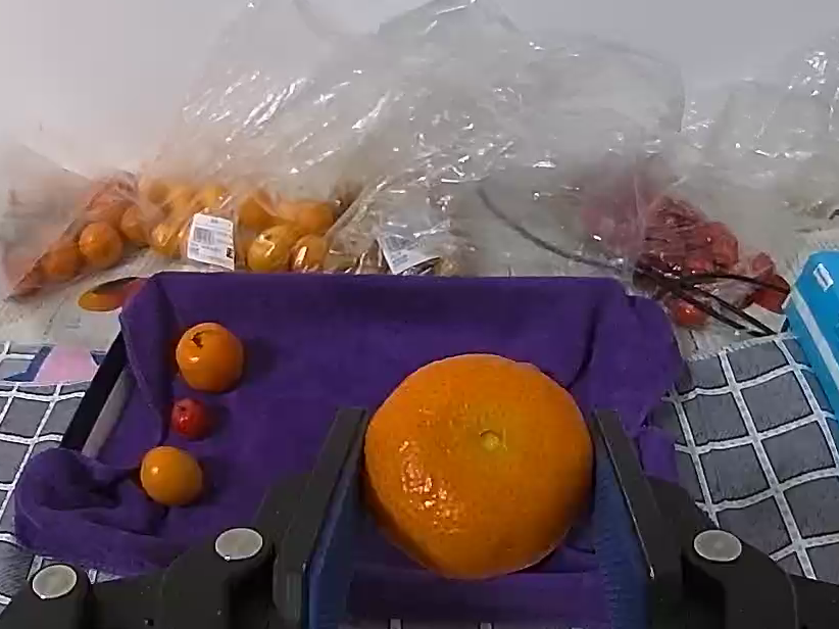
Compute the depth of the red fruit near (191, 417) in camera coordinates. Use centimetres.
Measured from the camera, the red fruit near (191, 417) is 33.1 centimetres away.
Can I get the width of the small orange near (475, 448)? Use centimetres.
The small orange near (475, 448) is roughly 3.9 centimetres across.
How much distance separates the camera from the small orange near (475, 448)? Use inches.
The distance from the camera to the small orange near (475, 448) is 3.9 inches.
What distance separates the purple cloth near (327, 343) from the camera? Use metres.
Measured from the camera, the purple cloth near (327, 343) is 0.402 metres away.
